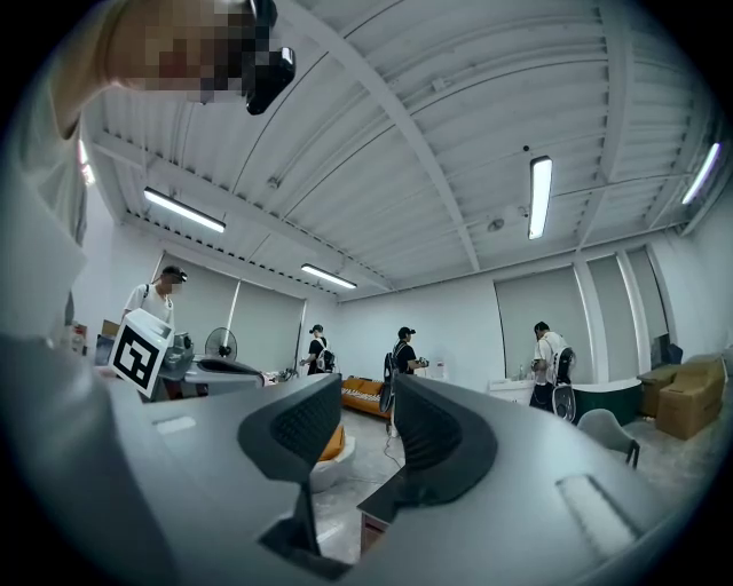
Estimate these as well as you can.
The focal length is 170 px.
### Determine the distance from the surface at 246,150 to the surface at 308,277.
around 10.0 ft

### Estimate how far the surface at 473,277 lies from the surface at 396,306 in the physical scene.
around 5.7 ft

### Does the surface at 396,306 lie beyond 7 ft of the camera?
yes

